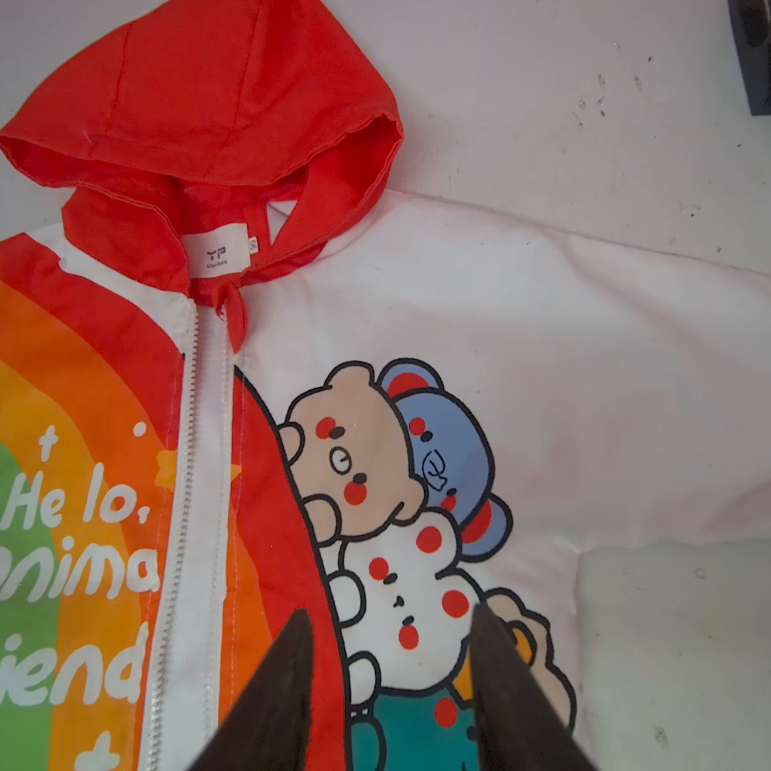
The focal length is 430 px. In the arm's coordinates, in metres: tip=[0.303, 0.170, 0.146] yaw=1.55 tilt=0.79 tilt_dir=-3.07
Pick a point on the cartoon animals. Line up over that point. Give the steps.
Cartoon animals: pixel (378, 468)
Spot straight below the gripper: (426, 582)
Offset right in the picture: about -0.026 m
Offset up in the picture: about 0.053 m
Picture right, in the arm's axes = (cos(yaw), sin(yaw)) = (cos(1.55), sin(1.55)) = (0.021, 1.000)
Picture up, in the arm's axes = (-sin(yaw), cos(yaw)) = (-1.000, 0.021)
Move = offset right * picture right + offset up * picture up = -0.026 * (0.021, 1.000) + 0.053 * (-1.000, 0.021) = (-0.054, -0.025) m
Goal = tip + move = (0.303, 0.170) + (-0.054, -0.025) = (0.249, 0.145) m
Distance to move = sqrt((-0.054)^2 + (-0.025)^2) = 0.060 m
Lined up already (within 0.02 m)? 0.060 >= 0.02, so no
